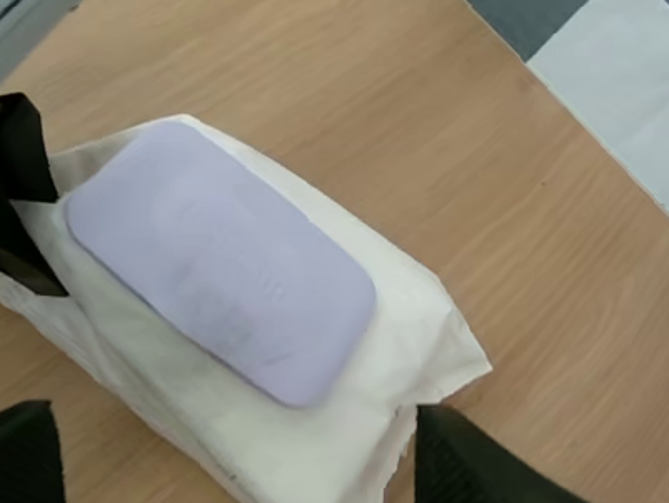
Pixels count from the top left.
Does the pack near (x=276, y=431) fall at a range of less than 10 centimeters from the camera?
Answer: nope
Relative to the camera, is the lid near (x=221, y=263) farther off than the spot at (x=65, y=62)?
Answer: nope
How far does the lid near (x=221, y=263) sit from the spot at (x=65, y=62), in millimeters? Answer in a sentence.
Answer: The distance of the spot at (x=65, y=62) from the lid near (x=221, y=263) is about 174 millimeters.
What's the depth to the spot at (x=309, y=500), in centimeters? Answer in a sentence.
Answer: The estimated depth of the spot at (x=309, y=500) from the camera is 22.6 centimeters.
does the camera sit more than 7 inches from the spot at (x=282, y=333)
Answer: yep
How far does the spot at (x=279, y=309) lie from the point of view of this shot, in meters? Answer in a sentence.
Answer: The estimated depth of the spot at (x=279, y=309) from the camera is 0.241 meters.
